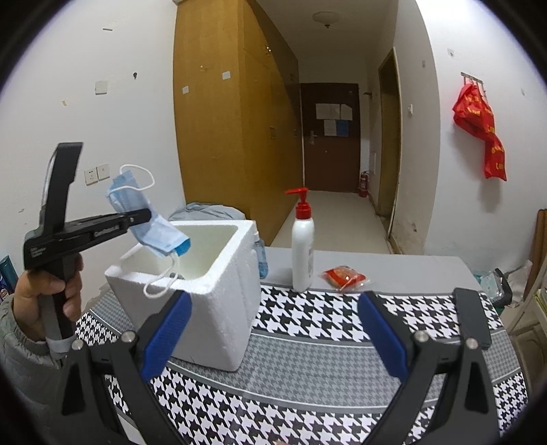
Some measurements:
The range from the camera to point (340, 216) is 9.0 feet.
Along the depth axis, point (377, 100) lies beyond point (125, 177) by 6.6 feet.
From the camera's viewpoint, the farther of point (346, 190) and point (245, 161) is point (346, 190).
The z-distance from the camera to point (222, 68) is 3.6 feet.
